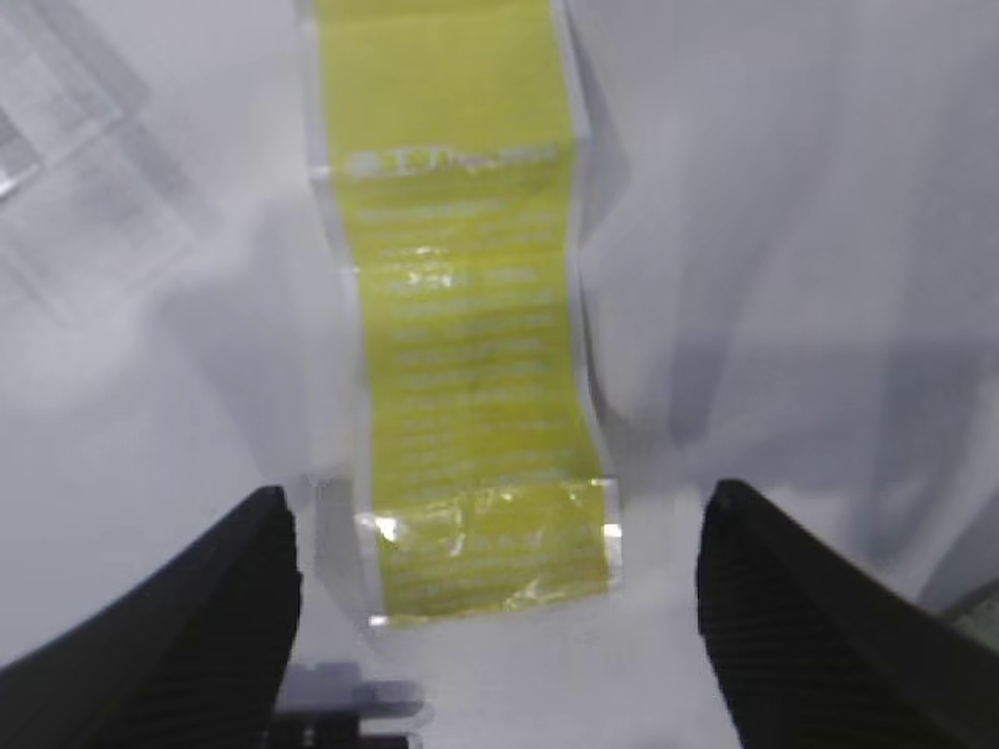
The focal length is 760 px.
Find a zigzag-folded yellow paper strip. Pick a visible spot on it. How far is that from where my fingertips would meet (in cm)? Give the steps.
Where the fingertips would meet: pixel (495, 505), depth ~ 12.1 cm
Zigzag-folded yellow paper strip: pixel (469, 361), depth ~ 12.3 cm
Ahead = object depth - fingertip depth = 12.3 - 12.1 = 0.2 cm
Right of the fingertips ~ -0.4 cm
Down from the fingertips ~ -2.3 cm
Distance = sqrt(ahead**2 + right**2 + down**2) = sqrt(0.2**2 + (-0.4)**2 + (-2.3)**2) = 2.3 cm
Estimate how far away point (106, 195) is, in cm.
11.4
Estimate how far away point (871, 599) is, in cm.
8.3
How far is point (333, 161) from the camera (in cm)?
10.5
